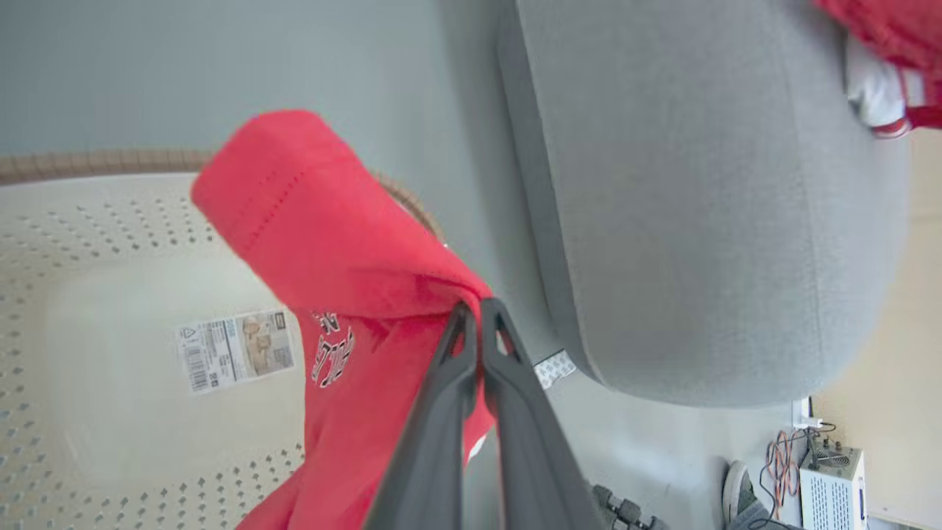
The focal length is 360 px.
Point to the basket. <88, 244>
